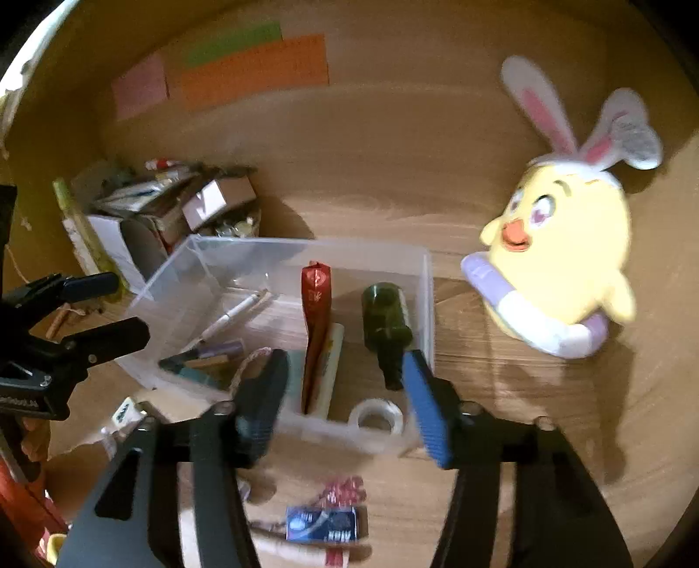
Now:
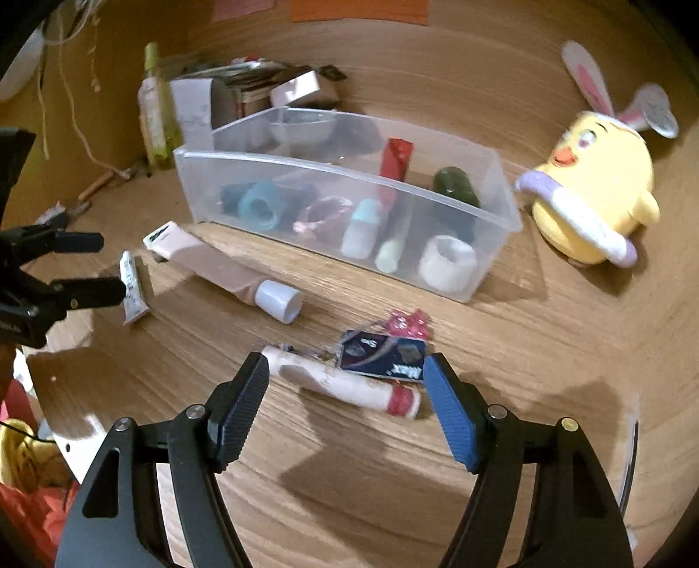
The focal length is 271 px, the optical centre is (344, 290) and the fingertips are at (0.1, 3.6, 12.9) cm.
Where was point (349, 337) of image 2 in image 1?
[291, 512]
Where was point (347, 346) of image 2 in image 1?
[291, 520]
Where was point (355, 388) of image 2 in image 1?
[299, 556]
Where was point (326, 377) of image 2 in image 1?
[277, 548]
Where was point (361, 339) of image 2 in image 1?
[301, 514]
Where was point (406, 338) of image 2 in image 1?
[337, 511]
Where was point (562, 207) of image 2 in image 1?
[509, 321]
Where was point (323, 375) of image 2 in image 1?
[274, 547]
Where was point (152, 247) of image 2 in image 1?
[121, 426]
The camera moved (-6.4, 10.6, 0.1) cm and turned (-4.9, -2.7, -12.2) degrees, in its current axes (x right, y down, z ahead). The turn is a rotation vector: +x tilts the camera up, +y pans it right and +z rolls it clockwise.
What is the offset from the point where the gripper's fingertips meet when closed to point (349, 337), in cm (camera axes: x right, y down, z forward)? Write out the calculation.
Same point in image 1: (291, 512)
Lens distortion: too large to triangulate
Estimated depth ≈ 15.2 cm
Right of the camera = (x − centre x) × depth / focal length = (349 − 344) × 15.2 / 271 = 0.3 cm
Down from the camera = (y − centre y) × depth / focal length = (337 − 290) × 15.2 / 271 = 2.6 cm
Offset = (right, down, depth) − fingertips = (0.3, 2.6, 15.2) − (0.1, 3.6, 12.9) = (0.2, -1.0, 2.3) cm
Between the fingers? no
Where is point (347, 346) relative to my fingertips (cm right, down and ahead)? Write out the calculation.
Same point in image 1: (291, 520)
Lens distortion: too large to triangulate
Estimated depth ≈ 14.8 cm
Right of the camera = (x − centre x) × depth / focal length = (347 − 344) × 14.8 / 271 = 0.2 cm
Down from the camera = (y − centre y) × depth / focal length = (346 − 290) × 14.8 / 271 = 3.1 cm
Offset = (right, down, depth) − fingertips = (0.2, 3.1, 14.8) − (0.1, 3.6, 12.9) = (0.1, -0.5, 1.9) cm
Between the fingers? no
